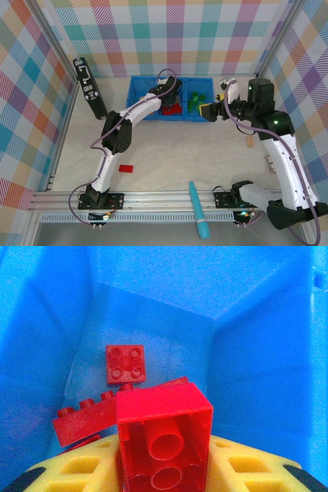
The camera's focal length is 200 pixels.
Determine if the end effector, advanced 90 mm along its pointing direction, would still be short of the blue tray at (256, 348). Return a boolean. Answer: False
Quick one: lateral offset from the jaws to the blue tray at (256, 348)? In mm, please. Leave out the unit. Positive means right. Answer: +70
How far are you from the red brick at (163, 421)? Measure from the fingertips. In mm, please. Leave out the unit. Answer: 29
